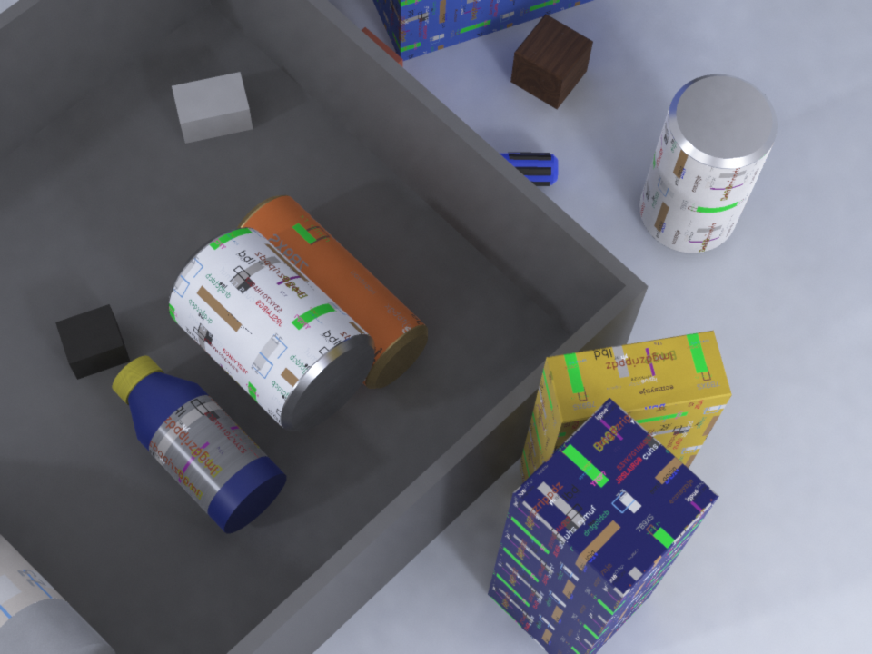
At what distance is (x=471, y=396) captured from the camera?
930 mm

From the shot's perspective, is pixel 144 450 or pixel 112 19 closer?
pixel 144 450

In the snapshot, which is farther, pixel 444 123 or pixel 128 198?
pixel 128 198

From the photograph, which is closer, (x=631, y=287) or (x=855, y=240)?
(x=631, y=287)

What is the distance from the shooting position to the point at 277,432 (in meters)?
0.917

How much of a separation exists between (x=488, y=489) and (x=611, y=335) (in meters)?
0.130

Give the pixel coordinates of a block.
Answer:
(93, 341)

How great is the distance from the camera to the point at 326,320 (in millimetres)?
839

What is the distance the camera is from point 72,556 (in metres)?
0.882

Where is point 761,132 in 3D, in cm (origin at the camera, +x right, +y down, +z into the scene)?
(19.5, -11.7, 87.4)

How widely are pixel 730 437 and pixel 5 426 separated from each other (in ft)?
1.495

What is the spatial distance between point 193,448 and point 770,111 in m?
0.399

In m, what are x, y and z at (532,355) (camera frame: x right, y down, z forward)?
(0.062, 0.018, 0.942)

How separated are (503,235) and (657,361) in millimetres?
200

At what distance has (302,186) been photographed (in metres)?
0.987

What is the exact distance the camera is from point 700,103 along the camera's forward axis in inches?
34.69

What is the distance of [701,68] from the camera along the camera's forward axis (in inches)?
40.79

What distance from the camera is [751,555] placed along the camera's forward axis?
89.6cm
